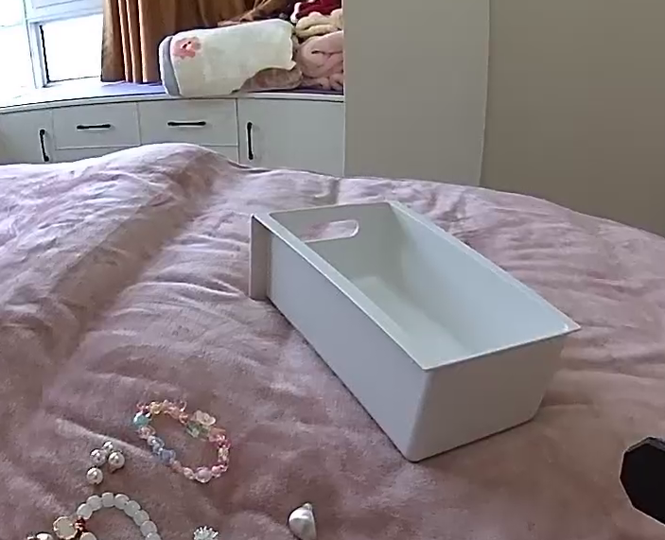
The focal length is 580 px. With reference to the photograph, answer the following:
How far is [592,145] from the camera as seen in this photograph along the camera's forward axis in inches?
60.86

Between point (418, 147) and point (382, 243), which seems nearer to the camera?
point (382, 243)

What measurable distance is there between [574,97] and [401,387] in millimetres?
1383

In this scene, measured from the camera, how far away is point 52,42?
8.027ft

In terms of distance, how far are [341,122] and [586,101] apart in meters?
0.773

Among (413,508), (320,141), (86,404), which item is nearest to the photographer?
(413,508)

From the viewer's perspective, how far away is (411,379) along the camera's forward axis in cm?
41.7

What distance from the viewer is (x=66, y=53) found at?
2.469 metres

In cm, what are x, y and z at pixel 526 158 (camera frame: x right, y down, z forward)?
(55.8, -33.1, 157.4)

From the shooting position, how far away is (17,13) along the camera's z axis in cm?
238.5

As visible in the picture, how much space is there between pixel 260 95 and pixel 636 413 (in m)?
1.606

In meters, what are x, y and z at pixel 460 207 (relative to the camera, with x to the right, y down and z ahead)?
(0.220, -0.111, 0.976)

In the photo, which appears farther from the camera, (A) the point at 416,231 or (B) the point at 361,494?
(A) the point at 416,231

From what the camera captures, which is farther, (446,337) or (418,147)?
(418,147)

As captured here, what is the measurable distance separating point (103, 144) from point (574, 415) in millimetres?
1906

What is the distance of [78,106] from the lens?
76.43 inches

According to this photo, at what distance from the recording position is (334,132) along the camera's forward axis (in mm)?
1867

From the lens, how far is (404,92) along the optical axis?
1.520m

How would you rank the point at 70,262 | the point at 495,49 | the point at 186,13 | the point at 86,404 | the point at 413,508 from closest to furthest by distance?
the point at 413,508, the point at 86,404, the point at 70,262, the point at 495,49, the point at 186,13

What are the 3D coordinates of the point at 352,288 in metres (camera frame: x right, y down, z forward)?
(0.016, 0.015, 0.475)

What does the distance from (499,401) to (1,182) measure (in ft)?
3.280

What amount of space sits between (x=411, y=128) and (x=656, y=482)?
151.2 cm

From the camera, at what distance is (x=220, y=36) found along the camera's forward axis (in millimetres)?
1809
